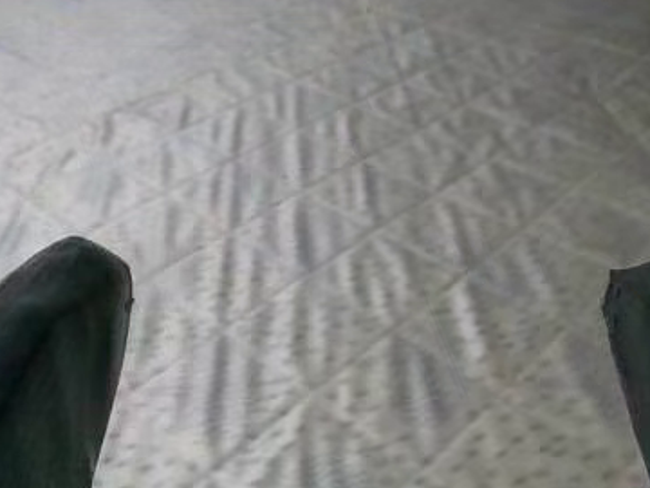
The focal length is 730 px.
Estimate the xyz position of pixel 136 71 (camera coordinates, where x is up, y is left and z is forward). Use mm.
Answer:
(219, 239, 929)

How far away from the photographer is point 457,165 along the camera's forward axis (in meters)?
0.768

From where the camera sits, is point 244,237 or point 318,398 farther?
point 244,237

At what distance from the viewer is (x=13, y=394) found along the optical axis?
0.066m

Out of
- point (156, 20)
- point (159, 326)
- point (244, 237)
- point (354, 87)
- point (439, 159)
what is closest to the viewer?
point (159, 326)

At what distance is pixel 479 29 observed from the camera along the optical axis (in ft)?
3.407

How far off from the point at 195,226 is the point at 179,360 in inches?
6.47

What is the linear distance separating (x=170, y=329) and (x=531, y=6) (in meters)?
0.807

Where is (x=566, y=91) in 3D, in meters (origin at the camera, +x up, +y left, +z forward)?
(0.186, -0.294, 0.901)

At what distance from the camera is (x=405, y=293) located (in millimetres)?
612

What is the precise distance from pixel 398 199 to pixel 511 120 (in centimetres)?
21.5

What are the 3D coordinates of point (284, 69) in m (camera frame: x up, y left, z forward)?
(0.222, 0.051, 0.935)

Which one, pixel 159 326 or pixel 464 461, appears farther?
pixel 159 326

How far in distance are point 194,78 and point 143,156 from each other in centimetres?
18.5

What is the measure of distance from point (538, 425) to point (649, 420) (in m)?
0.441

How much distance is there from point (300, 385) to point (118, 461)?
0.136 metres

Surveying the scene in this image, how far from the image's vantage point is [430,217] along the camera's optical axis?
2.284ft

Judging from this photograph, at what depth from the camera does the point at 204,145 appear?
0.792m

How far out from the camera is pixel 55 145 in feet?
2.600

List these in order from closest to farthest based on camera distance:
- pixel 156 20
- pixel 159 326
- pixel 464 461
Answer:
pixel 464 461 → pixel 159 326 → pixel 156 20

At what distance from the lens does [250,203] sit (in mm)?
710

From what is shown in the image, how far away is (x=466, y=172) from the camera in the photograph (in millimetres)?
759

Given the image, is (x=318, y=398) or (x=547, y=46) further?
(x=547, y=46)
